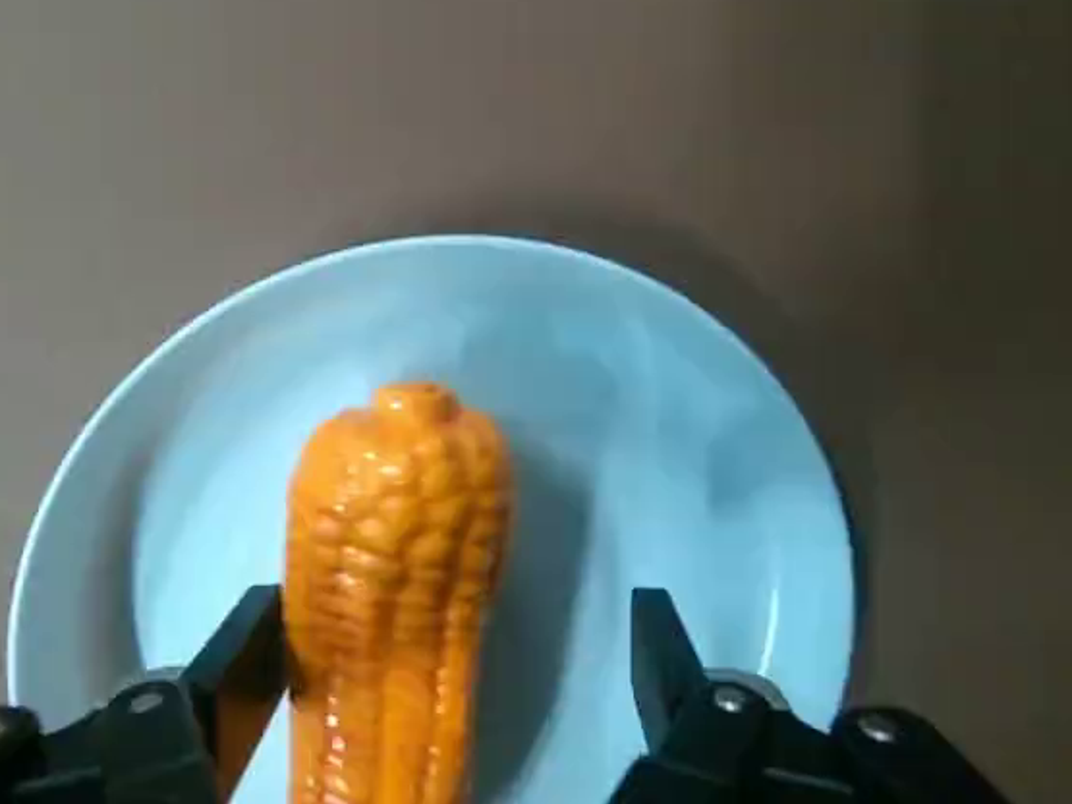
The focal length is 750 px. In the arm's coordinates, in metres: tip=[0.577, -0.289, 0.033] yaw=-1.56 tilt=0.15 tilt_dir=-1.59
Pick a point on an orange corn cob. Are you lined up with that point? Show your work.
Orange corn cob: pixel (396, 555)
Spot straight below the gripper: (463, 607)
Error right in the picture ≈ -0.014 m
Error up in the picture ≈ 0.019 m
Picture right, in the arm's axes = (cos(yaw), sin(yaw)) = (cos(-1.56), sin(-1.56)) = (0.011, -1.000)
Picture up, in the arm's axes = (-sin(yaw), cos(yaw)) = (1.000, 0.011)
Move = error right · picture right + error up · picture up = -0.014 · (0.011, -1.000) + 0.019 · (1.000, 0.011) = (0.019, 0.014) m
New position = tip + move = (0.577, -0.289) + (0.019, 0.014) = (0.596, -0.275) m
Distance to move = √(0.019² + 0.014²) = 0.024 m
Lined up (within 0.02 m)? 0.024 ≥ 0.02, so no
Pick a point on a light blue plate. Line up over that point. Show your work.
Light blue plate: pixel (696, 459)
Spot straight below the gripper: (463, 607)
Error right in the picture ≈ 0.058 m
Error up in the picture ≈ 0.023 m
Picture right, in the arm's axes = (cos(yaw), sin(yaw)) = (cos(-1.56), sin(-1.56)) = (0.011, -1.000)
Picture up, in the arm's axes = (-sin(yaw), cos(yaw)) = (1.000, 0.011)
Move = error right · picture right + error up · picture up = 0.058 · (0.011, -1.000) + 0.023 · (1.000, 0.011) = (0.024, -0.058) m
New position = tip + move = (0.577, -0.289) + (0.024, -0.058) = (0.601, -0.347) m
Distance to move = √(0.024² + (-0.058)²) = 0.063 m
Already lined up (within 0.02 m)? 0.063 ≥ 0.02, so no
